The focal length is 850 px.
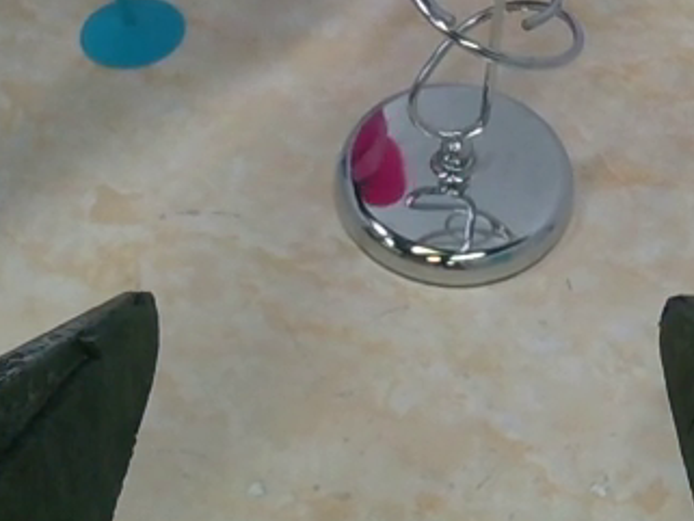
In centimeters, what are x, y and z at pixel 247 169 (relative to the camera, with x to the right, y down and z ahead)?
(-6.2, -5.8, 54.2)

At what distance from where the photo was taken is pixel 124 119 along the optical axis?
569 mm

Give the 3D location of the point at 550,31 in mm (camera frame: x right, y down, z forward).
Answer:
(149, -168, 600)

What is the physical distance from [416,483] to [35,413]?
1.118 ft

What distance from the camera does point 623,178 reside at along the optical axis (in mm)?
525

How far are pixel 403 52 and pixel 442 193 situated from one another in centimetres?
14.3

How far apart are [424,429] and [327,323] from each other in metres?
0.08

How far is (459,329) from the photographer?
47.4 centimetres

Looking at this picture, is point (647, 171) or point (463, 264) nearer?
point (463, 264)

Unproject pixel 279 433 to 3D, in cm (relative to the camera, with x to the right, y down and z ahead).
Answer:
(-3.3, 8.8, 44.7)

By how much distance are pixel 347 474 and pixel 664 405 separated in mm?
171

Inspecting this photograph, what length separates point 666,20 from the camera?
604mm

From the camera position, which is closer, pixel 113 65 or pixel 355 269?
pixel 355 269

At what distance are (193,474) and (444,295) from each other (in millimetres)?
164

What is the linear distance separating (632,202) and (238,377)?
0.26m

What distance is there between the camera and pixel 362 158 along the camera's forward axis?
0.52 metres

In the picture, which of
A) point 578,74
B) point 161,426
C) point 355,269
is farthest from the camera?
point 578,74

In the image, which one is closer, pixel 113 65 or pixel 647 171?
pixel 647 171

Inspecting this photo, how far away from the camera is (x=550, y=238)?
1.611 feet

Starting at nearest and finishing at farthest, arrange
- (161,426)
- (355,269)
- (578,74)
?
(161,426) → (355,269) → (578,74)

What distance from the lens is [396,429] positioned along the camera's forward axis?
1.460 feet

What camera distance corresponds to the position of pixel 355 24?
0.61m

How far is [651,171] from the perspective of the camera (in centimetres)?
52.7
